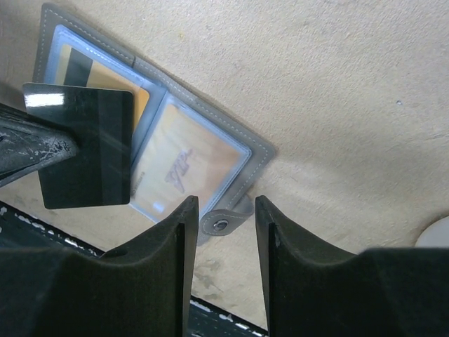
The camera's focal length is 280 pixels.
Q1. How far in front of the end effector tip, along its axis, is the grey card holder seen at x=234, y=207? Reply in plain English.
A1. Only counting the approach direction, the grey card holder seen at x=234, y=207 is forward of the fingertip plane by 2.2 cm.

